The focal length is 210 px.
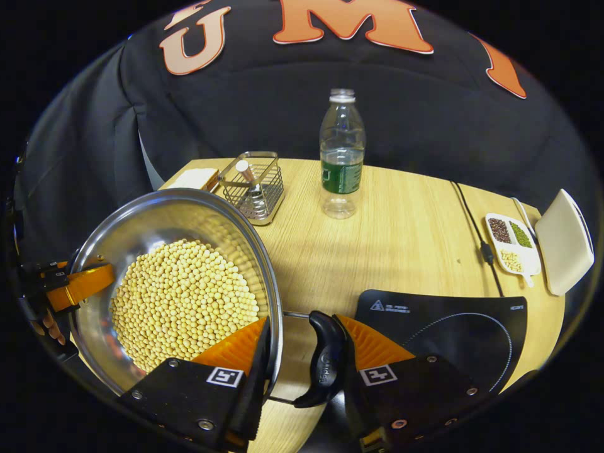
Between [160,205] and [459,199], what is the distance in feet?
1.801

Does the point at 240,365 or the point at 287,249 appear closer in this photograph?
the point at 240,365

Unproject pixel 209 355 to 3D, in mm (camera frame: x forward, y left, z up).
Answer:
(75, 47, -74)

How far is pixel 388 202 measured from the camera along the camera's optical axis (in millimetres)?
373

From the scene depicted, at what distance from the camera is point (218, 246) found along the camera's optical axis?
209 mm

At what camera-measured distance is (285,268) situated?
293 millimetres

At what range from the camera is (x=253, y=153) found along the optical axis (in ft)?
1.173

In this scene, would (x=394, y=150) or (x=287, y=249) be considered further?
(x=394, y=150)

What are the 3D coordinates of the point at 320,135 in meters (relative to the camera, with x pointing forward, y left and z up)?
(0.254, -0.026, 0.141)

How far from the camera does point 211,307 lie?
171 millimetres

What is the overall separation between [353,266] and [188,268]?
0.219 metres

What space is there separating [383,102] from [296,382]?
1.951 ft

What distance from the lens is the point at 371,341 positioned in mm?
93

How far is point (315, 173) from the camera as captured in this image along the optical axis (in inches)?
18.31

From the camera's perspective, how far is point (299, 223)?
0.353 m

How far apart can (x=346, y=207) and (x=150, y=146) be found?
2.674 ft

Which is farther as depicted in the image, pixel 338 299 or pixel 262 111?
pixel 262 111

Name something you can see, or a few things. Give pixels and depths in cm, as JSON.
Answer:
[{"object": "light wooden worktop", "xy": [399, 239], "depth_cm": 30.9}]
